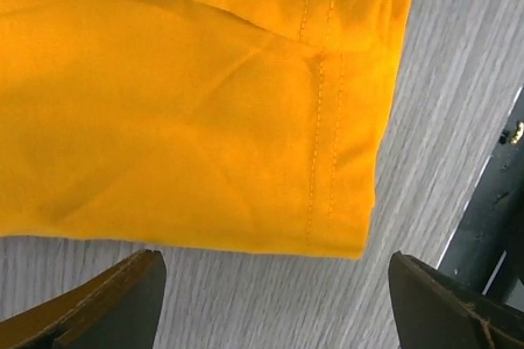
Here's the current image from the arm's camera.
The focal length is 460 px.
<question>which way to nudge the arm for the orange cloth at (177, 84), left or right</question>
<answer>From what I can see, left.</answer>
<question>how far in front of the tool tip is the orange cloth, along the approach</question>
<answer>36 millimetres or so.</answer>
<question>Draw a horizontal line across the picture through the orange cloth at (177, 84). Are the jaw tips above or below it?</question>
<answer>In the picture, the jaw tips are below the orange cloth at (177, 84).</answer>
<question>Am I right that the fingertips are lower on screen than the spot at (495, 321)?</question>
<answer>No.</answer>
